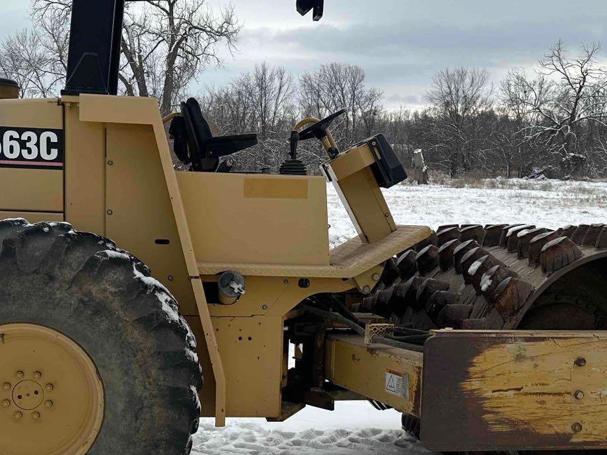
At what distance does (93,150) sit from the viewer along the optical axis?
399cm

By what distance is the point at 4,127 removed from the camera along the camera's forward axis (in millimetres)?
3922

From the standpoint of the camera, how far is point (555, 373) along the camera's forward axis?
373cm

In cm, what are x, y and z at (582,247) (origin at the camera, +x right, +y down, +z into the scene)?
(124, 9, 412)

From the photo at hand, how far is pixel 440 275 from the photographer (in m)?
4.87

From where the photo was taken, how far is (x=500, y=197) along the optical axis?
26699 mm

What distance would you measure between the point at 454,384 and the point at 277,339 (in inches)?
33.9

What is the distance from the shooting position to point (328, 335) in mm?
4570

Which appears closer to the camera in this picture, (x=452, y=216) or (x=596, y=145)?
(x=452, y=216)

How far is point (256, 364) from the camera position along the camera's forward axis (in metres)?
4.06

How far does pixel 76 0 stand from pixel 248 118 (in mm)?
5708

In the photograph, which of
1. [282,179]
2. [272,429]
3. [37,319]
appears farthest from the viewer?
[272,429]

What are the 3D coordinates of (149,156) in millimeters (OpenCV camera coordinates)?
(-675, -306, 4024)

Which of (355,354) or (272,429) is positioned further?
(272,429)

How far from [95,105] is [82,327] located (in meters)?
0.95

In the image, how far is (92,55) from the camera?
4119mm

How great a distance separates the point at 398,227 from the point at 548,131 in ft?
155

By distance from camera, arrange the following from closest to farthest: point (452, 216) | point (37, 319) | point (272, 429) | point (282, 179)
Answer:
point (37, 319), point (282, 179), point (272, 429), point (452, 216)

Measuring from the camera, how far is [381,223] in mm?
4747

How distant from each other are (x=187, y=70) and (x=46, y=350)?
13730 millimetres

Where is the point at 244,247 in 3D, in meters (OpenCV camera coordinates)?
(-0.27, 0.09, 4.09)

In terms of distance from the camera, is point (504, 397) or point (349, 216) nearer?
point (504, 397)

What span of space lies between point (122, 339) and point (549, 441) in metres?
1.78
